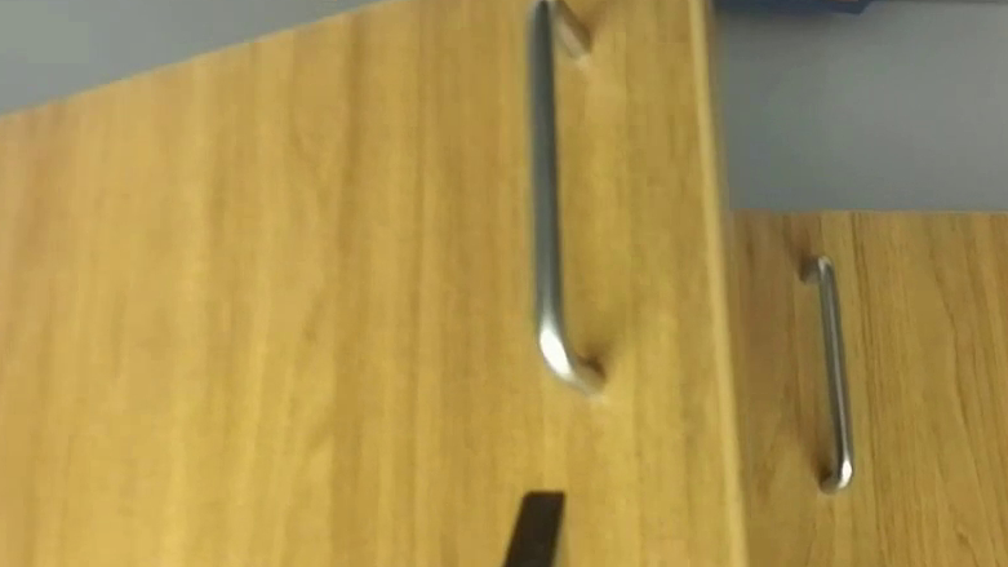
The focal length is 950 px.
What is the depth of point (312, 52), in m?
0.329
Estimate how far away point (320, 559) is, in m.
0.284
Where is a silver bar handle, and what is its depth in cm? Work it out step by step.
Location: (817, 270)
Edges: (818, 257), (839, 491)
Apparent span = √((839 − 818)² + (491 − 257)²) = 235 px
Actual span ≈ 10.5 cm
Depth = focal length × actual span / apparent span = 950 × 10.5 / 235 = 42.4 cm
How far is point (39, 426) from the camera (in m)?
0.329
